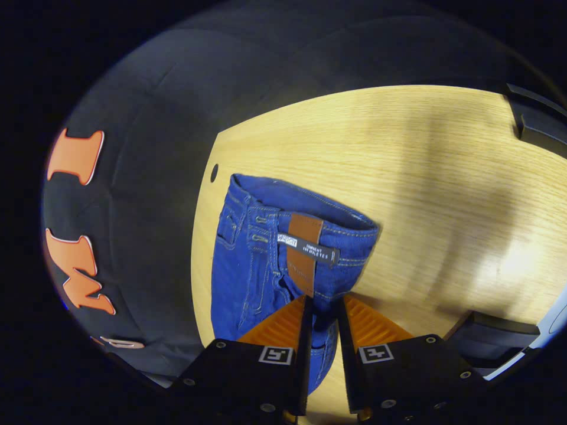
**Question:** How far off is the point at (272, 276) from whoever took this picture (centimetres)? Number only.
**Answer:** 18.5

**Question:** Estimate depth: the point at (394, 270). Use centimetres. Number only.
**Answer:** 10.9

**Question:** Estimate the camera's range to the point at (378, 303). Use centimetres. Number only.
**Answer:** 11.3

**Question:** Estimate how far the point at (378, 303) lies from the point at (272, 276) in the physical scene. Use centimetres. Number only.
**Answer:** 10.9

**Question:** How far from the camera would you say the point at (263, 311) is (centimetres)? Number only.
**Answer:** 19.8

